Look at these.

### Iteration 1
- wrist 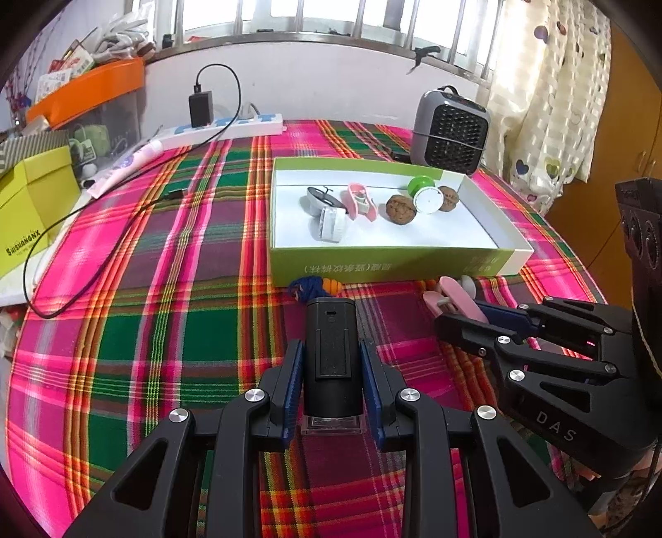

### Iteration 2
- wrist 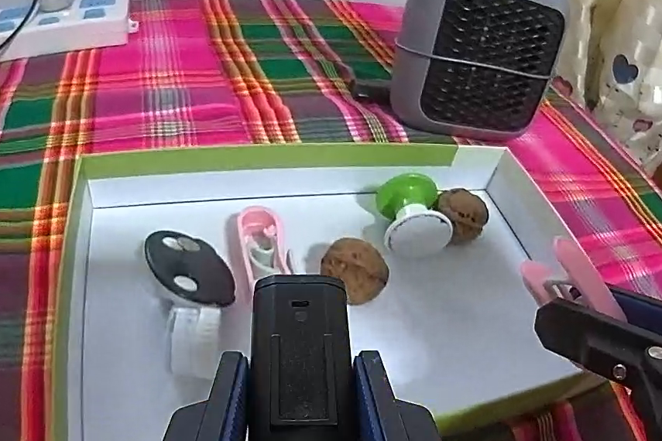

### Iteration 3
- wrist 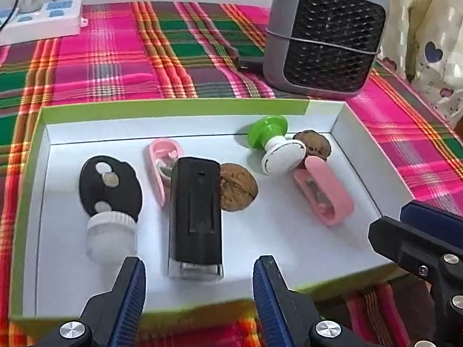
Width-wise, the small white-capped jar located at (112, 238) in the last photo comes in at one inch.
